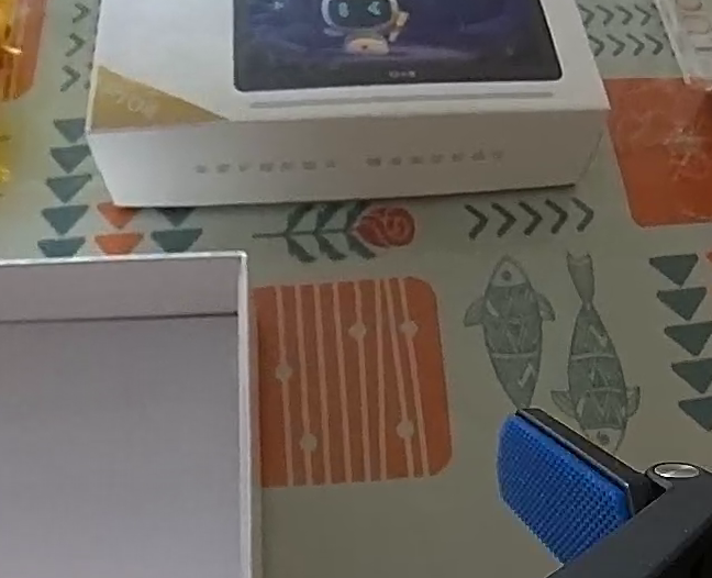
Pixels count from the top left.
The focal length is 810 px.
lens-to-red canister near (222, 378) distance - Not in this picture
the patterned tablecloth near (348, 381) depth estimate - 15.3 inches
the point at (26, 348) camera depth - 14.9 inches
